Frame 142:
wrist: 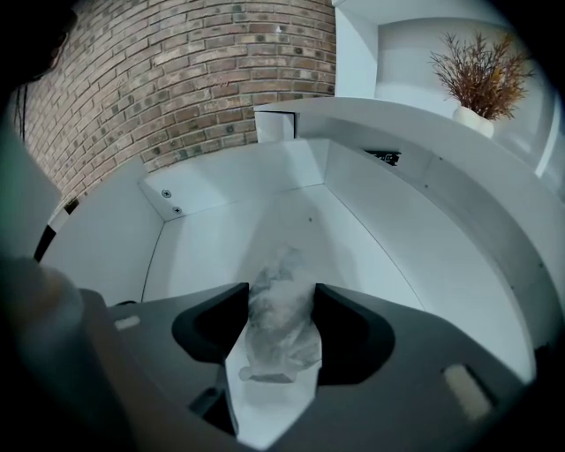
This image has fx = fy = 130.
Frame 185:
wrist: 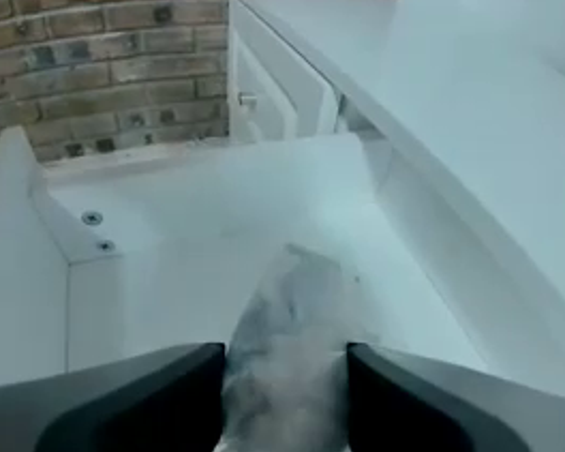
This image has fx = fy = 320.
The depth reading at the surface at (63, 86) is 0.592 meters.
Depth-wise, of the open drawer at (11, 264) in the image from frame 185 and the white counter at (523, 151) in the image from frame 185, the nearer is the open drawer.
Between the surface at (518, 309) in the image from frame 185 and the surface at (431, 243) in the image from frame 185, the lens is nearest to the surface at (518, 309) in the image from frame 185.
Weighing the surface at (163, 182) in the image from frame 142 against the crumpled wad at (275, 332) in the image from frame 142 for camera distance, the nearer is the crumpled wad at (275, 332) in the image from frame 142.
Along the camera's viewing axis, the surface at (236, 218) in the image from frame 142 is 0.177 meters out.
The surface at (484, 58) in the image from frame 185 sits 0.326 meters from the camera.
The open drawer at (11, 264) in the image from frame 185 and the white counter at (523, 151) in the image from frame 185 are 0.333 meters apart.
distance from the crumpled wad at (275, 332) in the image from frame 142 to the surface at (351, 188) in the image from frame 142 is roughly 0.177 meters
